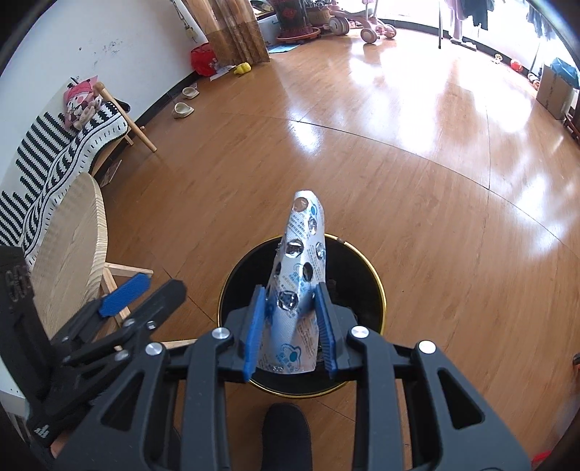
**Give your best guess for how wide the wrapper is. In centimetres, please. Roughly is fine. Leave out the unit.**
3

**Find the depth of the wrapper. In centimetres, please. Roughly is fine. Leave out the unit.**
10

